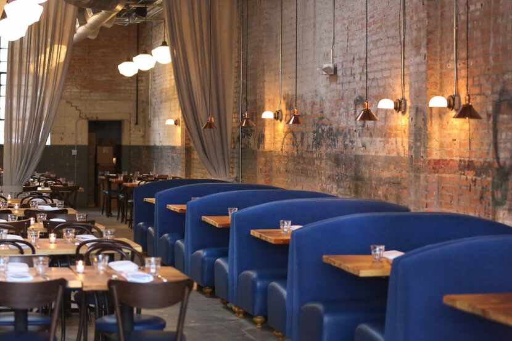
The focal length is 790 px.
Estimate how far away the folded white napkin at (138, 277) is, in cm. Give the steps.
Opposite edges: (123, 276), (153, 277)
True size ~ 17.5 cm
Apparent size = sqrt((153 - 123)**2 + (277 - 276)**2) = 30 px
Depth = focal length * true size / apparent size = 790 * 17.5 / 30 = 460.8 cm
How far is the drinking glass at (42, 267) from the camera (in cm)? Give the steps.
Opposite edges: (41, 256), (41, 275)
True size ~ 12.0 cm
Apparent size = 275 - 256 = 19 px
Depth = focal length * true size / apparent size = 790 * 12.0 / 19 = 498.9 cm
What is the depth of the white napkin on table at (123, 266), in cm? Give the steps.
Opposite edges: (108, 266), (138, 266)
True size ~ 18.8 cm
Apparent size = 138 - 108 = 30 px
Depth = focal length * true size / apparent size = 790 * 18.8 / 30 = 495.1 cm
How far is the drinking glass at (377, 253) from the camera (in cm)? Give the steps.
Opposite edges: (378, 244), (378, 261)
True size ~ 10.5 cm
Apparent size = 261 - 244 = 17 px
Depth = focal length * true size / apparent size = 790 * 10.5 / 17 = 487.9 cm
